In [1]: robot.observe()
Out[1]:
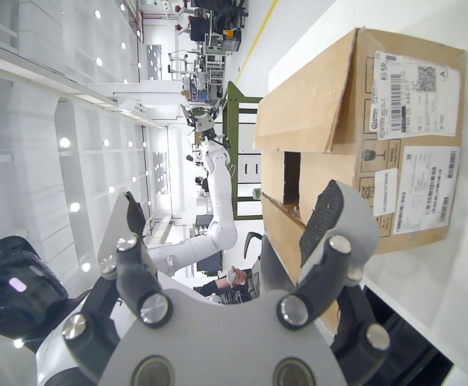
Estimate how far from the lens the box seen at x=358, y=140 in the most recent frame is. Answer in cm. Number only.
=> 17.2
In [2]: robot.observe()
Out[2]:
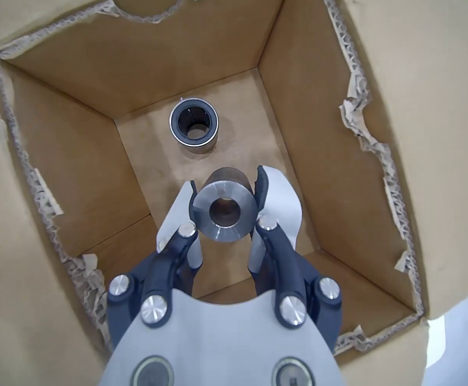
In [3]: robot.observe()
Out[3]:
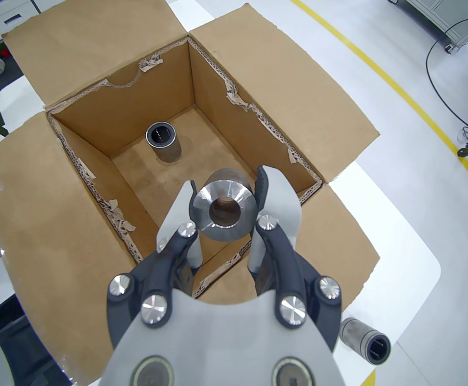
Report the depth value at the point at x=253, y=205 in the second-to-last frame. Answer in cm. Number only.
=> 9.9
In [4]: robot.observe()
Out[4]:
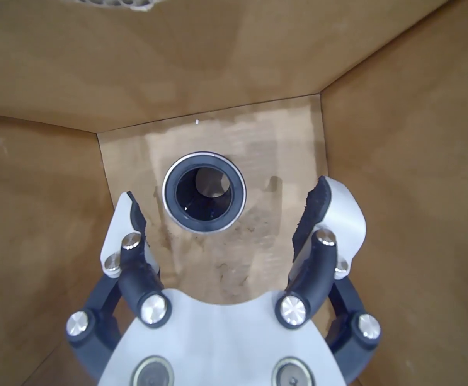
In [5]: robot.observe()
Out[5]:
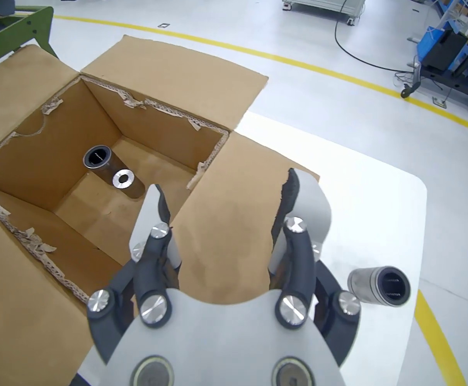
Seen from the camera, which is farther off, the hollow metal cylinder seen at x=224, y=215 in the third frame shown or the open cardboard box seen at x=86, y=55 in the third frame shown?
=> open cardboard box
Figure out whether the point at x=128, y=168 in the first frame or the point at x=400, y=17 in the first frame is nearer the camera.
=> point at x=400, y=17 in the first frame
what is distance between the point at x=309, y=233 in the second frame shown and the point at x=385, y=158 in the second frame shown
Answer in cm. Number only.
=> 18.0
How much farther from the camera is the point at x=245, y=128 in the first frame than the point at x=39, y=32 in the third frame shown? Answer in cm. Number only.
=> 182.4
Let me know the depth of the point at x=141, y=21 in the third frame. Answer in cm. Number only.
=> 23.7
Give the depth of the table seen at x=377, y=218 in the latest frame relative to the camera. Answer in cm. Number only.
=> 34.1
